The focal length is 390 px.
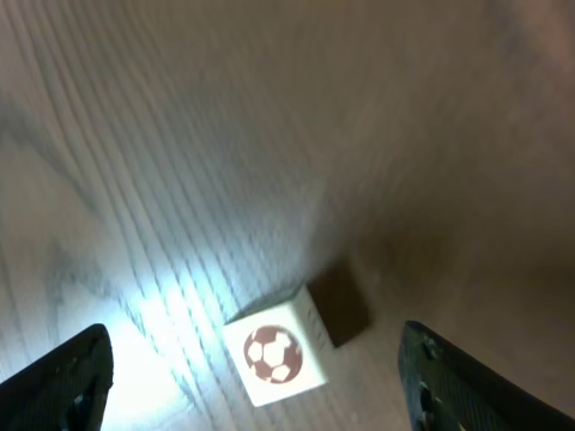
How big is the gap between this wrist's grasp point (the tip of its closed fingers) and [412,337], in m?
0.04

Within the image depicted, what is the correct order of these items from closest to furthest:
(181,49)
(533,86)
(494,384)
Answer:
1. (494,384)
2. (533,86)
3. (181,49)

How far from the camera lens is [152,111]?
17.4cm

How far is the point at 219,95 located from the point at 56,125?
0.09 m

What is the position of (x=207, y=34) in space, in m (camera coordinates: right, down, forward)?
(-0.035, -0.080, 0.168)

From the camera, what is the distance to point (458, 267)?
0.506ft

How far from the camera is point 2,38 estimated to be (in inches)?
7.39

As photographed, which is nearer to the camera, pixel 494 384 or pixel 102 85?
pixel 494 384

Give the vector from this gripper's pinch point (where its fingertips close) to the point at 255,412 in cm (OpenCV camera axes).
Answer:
(-0.4, 5.2, 7.6)

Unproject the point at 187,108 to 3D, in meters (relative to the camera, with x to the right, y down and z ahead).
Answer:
(-0.045, -0.048, 0.171)

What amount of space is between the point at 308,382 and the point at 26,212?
0.16m

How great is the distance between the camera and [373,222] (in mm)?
159

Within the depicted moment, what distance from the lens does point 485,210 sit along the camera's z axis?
5.99 inches

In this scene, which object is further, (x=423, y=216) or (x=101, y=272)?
(x=101, y=272)

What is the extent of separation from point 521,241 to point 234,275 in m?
0.11

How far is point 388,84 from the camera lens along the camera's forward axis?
0.16 meters

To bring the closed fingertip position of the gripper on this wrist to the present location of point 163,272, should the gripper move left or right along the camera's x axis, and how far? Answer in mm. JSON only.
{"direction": "left", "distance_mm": 47}

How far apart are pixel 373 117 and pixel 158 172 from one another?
9.6 cm

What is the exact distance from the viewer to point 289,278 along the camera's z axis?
166mm

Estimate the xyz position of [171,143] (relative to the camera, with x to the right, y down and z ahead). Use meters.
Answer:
(-0.053, -0.033, 0.173)

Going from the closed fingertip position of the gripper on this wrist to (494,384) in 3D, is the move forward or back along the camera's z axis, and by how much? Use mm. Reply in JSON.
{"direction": "back", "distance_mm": 22}

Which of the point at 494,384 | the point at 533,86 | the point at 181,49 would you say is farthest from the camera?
the point at 181,49

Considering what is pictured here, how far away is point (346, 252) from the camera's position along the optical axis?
0.16 meters

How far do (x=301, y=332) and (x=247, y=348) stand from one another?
0.02 m

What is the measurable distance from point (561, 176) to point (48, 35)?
0.23 m

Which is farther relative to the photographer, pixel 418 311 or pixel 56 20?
pixel 56 20

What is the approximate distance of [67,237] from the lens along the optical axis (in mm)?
184
